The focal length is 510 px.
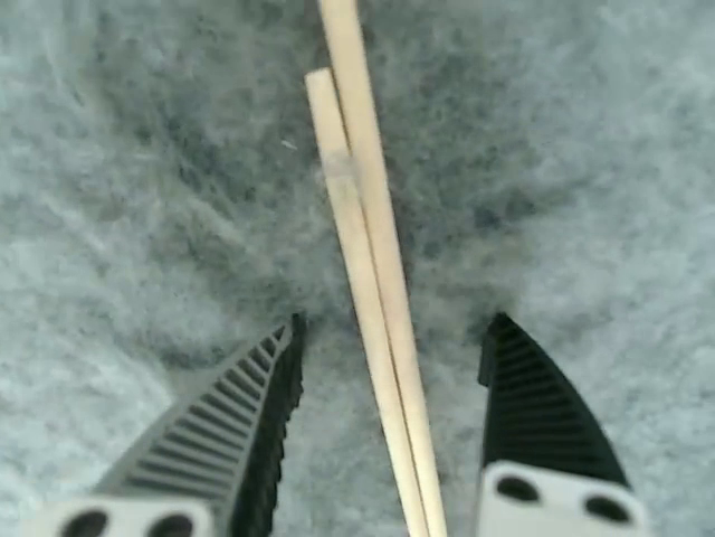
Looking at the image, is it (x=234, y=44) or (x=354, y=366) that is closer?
(x=234, y=44)

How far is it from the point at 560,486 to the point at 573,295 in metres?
0.058

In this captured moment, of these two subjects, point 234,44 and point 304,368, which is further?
point 304,368

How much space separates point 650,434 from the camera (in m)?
0.148

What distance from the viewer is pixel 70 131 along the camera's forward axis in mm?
99

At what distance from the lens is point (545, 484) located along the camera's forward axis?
7.5cm

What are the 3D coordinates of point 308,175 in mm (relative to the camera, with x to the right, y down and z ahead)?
(-8, -19, 104)

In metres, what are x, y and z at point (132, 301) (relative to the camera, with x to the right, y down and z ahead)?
(-0.051, 0.008, 0.119)

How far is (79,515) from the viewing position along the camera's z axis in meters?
0.073

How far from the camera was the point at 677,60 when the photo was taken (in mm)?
93

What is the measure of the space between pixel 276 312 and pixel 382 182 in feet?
0.137

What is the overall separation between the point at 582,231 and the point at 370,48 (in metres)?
0.061

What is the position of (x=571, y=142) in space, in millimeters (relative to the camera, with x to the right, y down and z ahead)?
(45, -25, 102)

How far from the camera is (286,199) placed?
107 millimetres

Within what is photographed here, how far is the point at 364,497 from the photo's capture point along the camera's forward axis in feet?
0.519

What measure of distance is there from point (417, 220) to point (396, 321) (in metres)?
0.024

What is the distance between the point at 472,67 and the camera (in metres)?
0.095

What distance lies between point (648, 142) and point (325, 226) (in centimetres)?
6.7

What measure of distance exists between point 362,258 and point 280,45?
4.4cm

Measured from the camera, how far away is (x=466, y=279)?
120 millimetres

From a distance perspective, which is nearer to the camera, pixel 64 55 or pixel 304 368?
pixel 64 55
